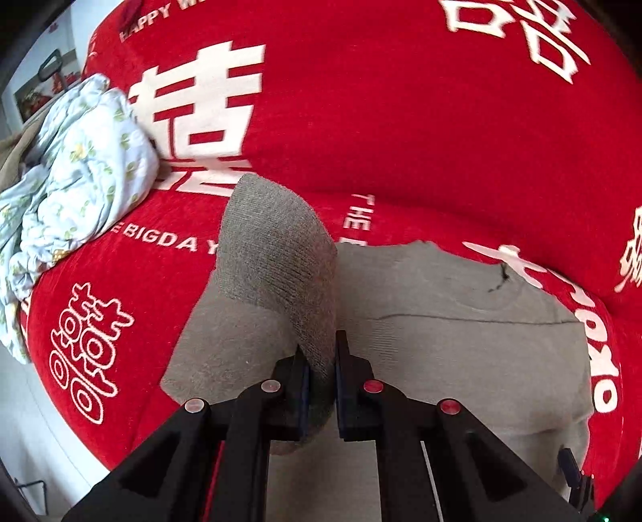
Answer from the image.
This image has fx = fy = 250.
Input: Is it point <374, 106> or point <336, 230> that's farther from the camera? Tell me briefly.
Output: Point <336, 230>.
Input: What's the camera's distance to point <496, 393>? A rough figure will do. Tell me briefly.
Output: 18 centimeters, roughly.
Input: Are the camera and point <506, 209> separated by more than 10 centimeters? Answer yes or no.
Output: yes
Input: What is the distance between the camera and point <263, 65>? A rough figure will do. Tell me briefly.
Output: Point <263, 65> sits about 25 centimeters away.
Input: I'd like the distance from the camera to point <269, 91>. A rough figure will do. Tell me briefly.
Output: Around 28 centimeters.
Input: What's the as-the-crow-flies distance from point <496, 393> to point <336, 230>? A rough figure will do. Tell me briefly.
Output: Just about 28 centimeters.
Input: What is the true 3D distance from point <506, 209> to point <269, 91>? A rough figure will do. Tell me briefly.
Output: Looks like 36 centimeters.
